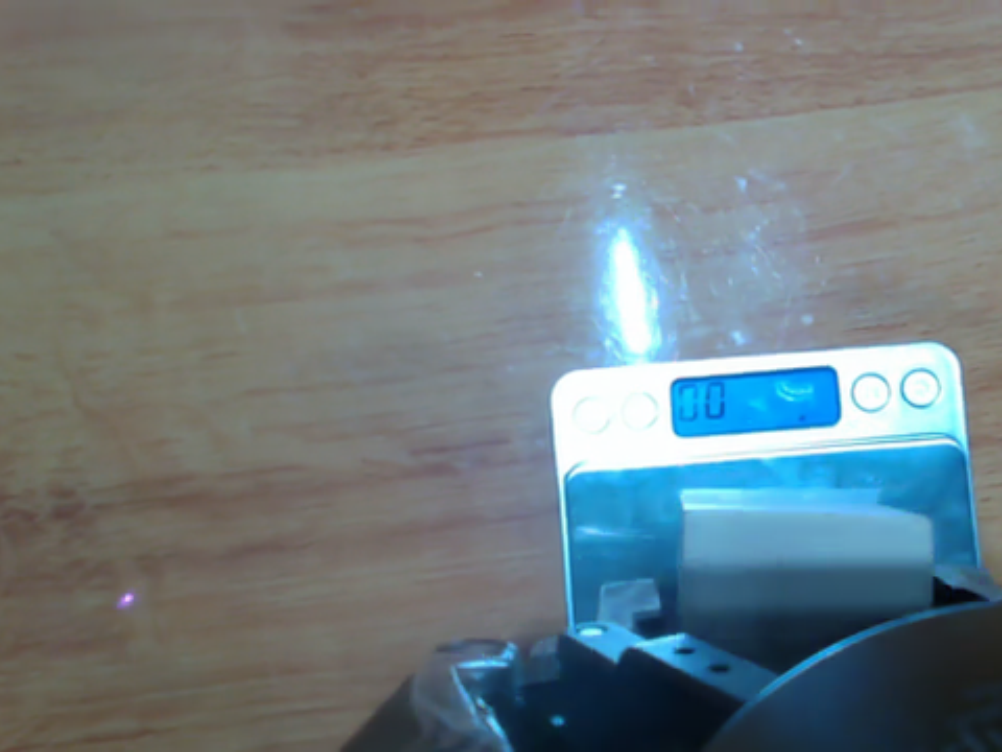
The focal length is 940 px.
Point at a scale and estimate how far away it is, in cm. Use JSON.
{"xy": [798, 425], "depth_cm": 25.4}
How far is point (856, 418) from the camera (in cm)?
25.4
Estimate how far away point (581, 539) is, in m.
0.250
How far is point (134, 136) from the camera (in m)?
0.274
